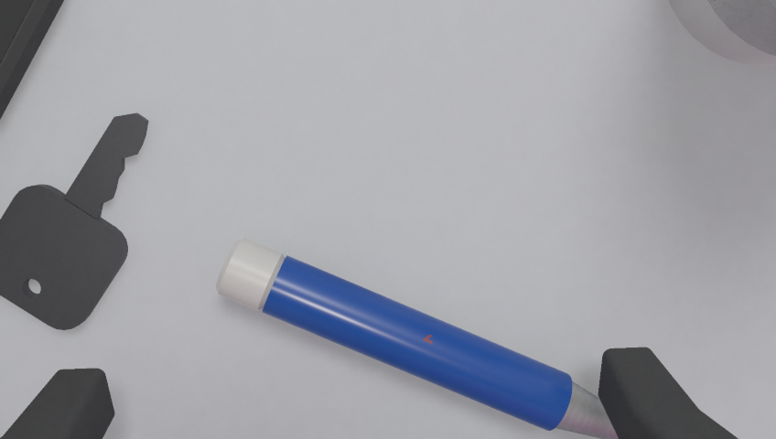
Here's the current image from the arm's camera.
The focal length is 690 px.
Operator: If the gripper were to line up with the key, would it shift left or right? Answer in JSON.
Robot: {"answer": "left"}
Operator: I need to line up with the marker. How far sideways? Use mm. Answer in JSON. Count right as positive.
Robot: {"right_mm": 11}
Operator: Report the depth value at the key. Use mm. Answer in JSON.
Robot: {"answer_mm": 144}
